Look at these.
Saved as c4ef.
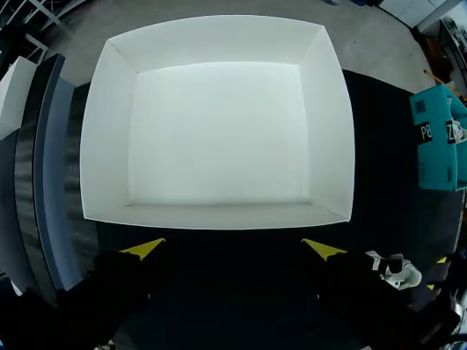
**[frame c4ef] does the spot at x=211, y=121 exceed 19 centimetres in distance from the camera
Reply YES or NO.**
YES

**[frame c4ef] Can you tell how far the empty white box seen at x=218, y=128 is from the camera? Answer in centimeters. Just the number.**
34.6

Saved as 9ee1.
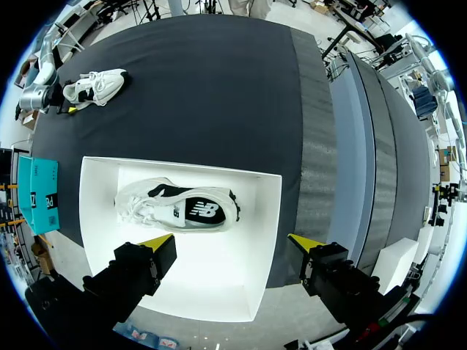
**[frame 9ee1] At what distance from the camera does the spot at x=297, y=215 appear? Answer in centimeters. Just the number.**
37.2

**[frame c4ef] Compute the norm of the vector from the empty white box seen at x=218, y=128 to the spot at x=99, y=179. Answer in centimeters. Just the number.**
23.4

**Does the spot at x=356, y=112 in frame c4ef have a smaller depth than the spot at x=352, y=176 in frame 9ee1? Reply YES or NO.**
YES

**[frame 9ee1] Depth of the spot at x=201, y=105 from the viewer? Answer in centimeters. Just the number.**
35.9

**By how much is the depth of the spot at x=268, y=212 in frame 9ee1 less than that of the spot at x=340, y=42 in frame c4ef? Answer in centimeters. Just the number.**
7.4

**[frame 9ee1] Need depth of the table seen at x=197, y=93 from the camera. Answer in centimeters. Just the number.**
35.9

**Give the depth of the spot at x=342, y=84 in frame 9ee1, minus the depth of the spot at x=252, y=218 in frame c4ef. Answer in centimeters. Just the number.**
33.5

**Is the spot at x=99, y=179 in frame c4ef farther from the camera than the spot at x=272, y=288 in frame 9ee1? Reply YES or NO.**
NO

